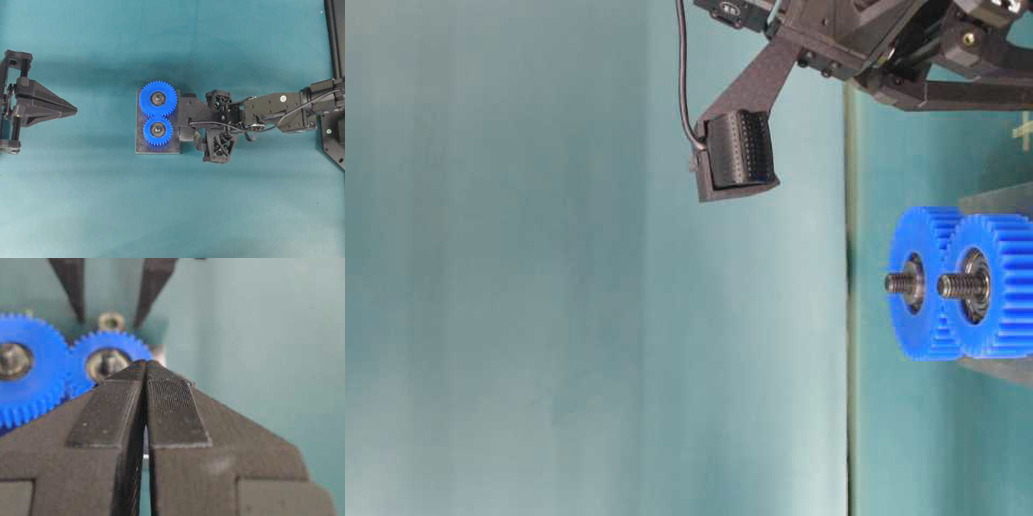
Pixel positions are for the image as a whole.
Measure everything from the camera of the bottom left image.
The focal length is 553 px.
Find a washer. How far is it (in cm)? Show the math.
Pixel: (111, 320)
Edges: (98, 321), (124, 321)
Size in the image = 124 − 98 = 26 px
Physical size ≈ 2.3 cm
Distance from the camera = focal length × physical size / size in the image = 553 × 2.3 / 26 = 48.9 cm
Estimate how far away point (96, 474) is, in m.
0.09
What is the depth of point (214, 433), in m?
0.10
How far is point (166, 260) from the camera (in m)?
0.40
